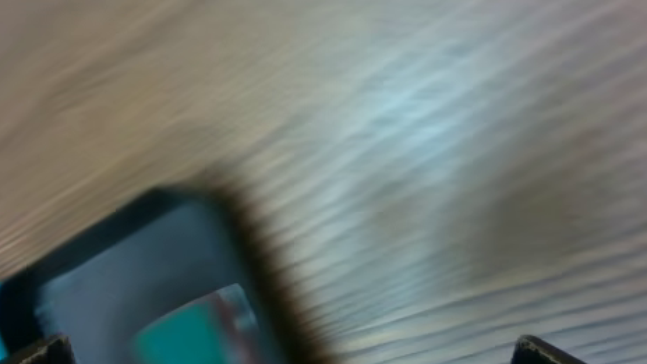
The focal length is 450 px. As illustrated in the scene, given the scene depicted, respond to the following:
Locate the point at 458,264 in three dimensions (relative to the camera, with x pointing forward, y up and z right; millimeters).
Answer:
(226, -40, 65)

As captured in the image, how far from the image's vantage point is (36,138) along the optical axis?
0.962 feet

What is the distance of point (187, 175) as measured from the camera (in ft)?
0.865

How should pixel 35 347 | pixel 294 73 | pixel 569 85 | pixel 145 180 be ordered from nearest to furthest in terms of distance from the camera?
pixel 35 347 → pixel 569 85 → pixel 294 73 → pixel 145 180

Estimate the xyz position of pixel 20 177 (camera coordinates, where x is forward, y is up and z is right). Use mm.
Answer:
(301, 3, -213)

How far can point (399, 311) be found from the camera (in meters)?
0.236

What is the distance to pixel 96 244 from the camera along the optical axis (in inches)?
10.81

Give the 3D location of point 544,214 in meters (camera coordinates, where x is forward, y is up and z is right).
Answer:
(0.213, -0.015, 0.100)

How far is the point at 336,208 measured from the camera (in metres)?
0.240

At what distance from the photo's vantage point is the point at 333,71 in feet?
0.766

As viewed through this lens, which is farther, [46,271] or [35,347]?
[46,271]

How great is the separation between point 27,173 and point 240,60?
179mm

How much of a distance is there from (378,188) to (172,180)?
0.124 m

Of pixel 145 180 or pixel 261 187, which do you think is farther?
pixel 145 180

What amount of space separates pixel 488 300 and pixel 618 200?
71 mm

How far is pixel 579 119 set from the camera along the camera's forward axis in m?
0.206

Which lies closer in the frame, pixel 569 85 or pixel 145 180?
pixel 569 85

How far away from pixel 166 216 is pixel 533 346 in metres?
0.222

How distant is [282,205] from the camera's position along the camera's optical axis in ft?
0.815

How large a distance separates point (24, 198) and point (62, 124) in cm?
6.5

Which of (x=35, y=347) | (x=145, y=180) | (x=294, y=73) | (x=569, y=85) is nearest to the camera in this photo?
(x=35, y=347)

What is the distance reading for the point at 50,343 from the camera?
0.083 m

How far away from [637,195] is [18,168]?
0.361 m
